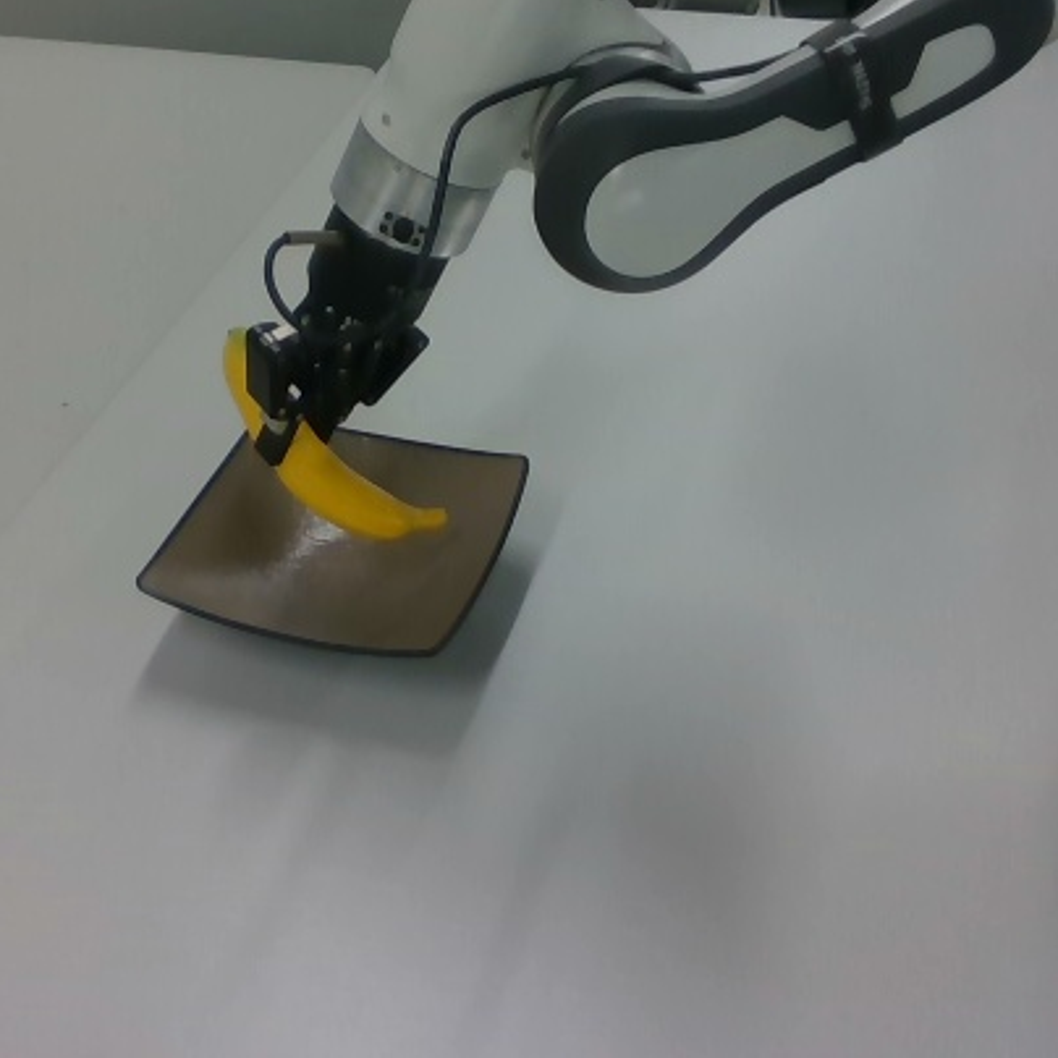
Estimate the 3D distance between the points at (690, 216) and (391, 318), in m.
0.205
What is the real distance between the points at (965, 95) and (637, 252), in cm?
17.4
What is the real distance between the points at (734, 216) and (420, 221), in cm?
17.4
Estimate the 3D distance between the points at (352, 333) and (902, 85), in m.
0.340
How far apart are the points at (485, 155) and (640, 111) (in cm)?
11.0
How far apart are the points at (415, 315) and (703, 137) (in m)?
0.224
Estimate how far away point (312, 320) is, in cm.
92.4
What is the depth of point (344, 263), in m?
0.903
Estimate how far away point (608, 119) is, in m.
0.776
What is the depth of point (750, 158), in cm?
76.9
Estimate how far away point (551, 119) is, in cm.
82.7
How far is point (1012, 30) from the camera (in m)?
0.755
